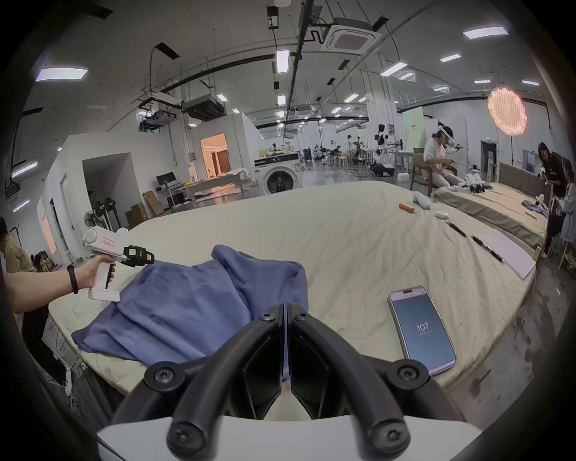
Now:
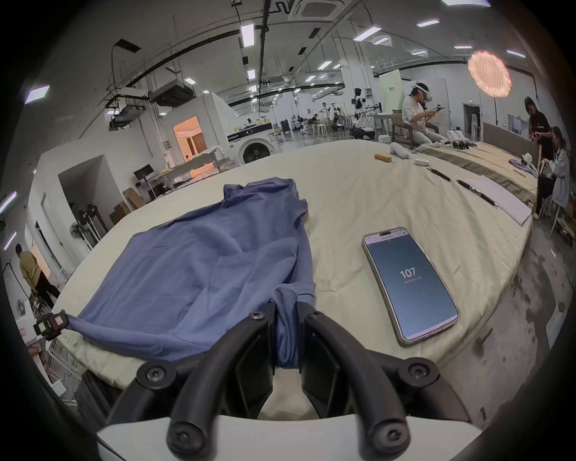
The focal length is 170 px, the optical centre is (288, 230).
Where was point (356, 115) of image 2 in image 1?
[378, 151]
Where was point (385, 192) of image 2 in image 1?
[408, 248]
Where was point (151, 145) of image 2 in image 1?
[176, 153]
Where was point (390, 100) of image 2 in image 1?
[412, 138]
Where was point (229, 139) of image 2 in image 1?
[256, 163]
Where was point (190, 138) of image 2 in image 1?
[215, 153]
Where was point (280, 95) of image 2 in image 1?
[305, 123]
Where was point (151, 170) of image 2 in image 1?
[173, 178]
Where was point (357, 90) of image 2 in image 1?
[381, 126]
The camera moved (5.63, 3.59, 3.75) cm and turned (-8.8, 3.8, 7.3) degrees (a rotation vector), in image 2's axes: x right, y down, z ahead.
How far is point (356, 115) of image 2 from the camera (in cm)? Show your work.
Match in image 1: (378, 151)
Lens distortion: too large to triangulate
Depth by eye ≈ 393.7 cm
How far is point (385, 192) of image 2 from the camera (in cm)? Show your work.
Match in image 1: (408, 248)
Lens distortion: too large to triangulate
Depth by eye ≈ 32.5 cm
